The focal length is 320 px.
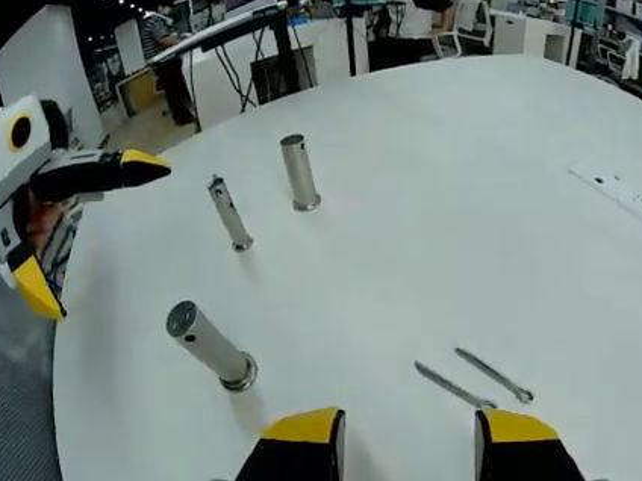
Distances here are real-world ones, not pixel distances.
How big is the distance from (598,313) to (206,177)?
0.410 meters

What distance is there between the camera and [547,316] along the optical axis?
0.158 meters

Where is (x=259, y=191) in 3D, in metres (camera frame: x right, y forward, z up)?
(-0.063, 0.319, 0.050)

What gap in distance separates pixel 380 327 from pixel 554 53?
392.1cm

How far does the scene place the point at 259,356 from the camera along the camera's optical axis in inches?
7.37

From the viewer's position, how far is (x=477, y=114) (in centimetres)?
37.7

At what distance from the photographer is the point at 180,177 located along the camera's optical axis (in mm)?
393

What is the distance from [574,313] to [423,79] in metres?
0.497

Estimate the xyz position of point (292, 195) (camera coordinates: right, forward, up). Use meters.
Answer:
(-0.025, 0.276, 0.038)

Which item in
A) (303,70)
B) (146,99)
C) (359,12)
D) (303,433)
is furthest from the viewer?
(146,99)

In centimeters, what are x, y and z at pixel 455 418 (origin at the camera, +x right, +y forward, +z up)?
(6.5, 13.4, -9.0)

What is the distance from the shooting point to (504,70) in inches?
21.46

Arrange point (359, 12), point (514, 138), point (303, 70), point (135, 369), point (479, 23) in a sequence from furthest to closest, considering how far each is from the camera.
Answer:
point (479, 23) → point (303, 70) → point (359, 12) → point (514, 138) → point (135, 369)

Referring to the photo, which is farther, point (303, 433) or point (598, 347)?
point (598, 347)

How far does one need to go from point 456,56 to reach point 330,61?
3.296 feet

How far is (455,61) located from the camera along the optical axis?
23.89 inches

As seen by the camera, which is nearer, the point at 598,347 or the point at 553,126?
the point at 598,347

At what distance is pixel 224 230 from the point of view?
286 mm

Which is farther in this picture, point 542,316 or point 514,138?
point 514,138

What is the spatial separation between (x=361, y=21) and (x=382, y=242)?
6.689 feet

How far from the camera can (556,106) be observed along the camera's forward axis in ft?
1.269

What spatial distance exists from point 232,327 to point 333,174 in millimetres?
177

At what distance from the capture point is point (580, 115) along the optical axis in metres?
0.361
